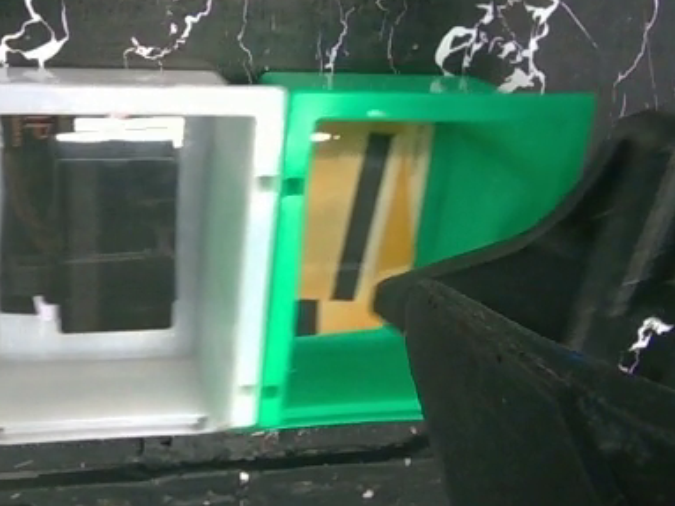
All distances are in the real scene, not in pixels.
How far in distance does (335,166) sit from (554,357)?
25.2 cm

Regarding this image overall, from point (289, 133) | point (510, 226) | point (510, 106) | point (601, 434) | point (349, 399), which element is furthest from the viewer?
point (349, 399)

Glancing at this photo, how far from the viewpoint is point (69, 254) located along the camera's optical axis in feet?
1.073

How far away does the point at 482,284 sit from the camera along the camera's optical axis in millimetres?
243

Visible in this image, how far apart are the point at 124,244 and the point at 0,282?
2.32 inches

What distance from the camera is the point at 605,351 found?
0.216 meters

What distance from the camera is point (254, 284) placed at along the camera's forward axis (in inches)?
11.37

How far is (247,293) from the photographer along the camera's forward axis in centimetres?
28.9

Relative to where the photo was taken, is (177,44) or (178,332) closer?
(177,44)

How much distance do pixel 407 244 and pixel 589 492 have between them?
0.296 m

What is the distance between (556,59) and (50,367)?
0.283m

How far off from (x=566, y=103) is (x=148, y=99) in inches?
6.27

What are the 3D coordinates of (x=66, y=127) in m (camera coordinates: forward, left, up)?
(0.303, 0.113, 0.052)

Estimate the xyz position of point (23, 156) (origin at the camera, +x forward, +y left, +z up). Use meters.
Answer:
(0.303, 0.132, 0.041)

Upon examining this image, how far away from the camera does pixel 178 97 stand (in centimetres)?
25.1

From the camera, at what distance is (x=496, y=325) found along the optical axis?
0.398ft

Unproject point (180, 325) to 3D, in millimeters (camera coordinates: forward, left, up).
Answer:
(358, 75, -34)

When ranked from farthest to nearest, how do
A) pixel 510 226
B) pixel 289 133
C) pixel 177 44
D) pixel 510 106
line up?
1. pixel 510 226
2. pixel 177 44
3. pixel 510 106
4. pixel 289 133

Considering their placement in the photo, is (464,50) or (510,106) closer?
(510,106)

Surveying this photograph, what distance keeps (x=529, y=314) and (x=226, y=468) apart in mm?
247

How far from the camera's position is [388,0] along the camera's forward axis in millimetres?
344

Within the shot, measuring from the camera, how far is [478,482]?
4.81 inches
